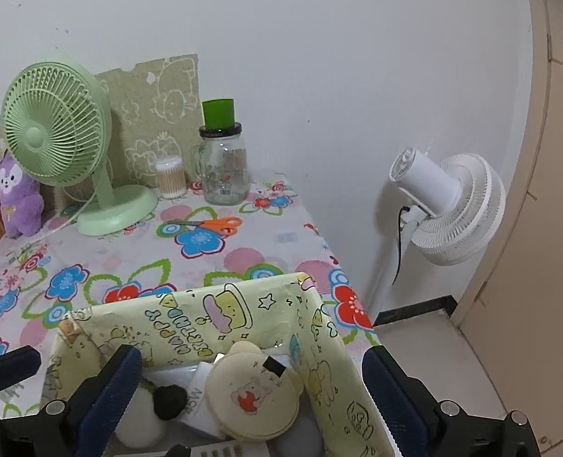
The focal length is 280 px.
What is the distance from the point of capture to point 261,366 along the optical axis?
200 millimetres

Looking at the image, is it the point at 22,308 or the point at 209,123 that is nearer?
the point at 22,308

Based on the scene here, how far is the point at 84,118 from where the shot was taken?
0.294 m

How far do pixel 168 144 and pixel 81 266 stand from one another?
12.46 inches

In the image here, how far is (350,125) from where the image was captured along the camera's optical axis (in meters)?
0.624

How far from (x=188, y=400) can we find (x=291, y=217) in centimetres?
34.0

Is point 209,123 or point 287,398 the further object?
point 209,123

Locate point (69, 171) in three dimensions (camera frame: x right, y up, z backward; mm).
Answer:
(-315, 102, -335)

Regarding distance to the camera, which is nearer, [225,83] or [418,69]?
[225,83]

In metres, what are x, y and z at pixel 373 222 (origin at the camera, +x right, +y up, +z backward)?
(0.267, 0.022, -0.794)

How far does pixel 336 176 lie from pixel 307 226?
0.956 ft

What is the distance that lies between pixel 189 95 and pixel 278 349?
505 millimetres

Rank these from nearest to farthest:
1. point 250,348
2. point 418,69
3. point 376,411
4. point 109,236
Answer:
point 376,411
point 250,348
point 109,236
point 418,69

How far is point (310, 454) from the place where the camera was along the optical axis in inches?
6.23

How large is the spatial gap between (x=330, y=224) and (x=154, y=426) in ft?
2.184

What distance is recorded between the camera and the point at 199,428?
0.514 feet

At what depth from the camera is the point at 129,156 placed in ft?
1.765

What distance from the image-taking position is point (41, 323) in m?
0.255

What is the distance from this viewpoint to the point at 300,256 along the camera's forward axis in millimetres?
384

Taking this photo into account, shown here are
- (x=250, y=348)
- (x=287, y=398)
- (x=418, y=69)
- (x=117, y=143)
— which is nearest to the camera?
(x=287, y=398)

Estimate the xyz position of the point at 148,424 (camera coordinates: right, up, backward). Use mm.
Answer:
(-100, -148, -160)

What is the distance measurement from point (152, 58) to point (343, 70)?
398 mm

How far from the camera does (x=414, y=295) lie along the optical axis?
3.678ft
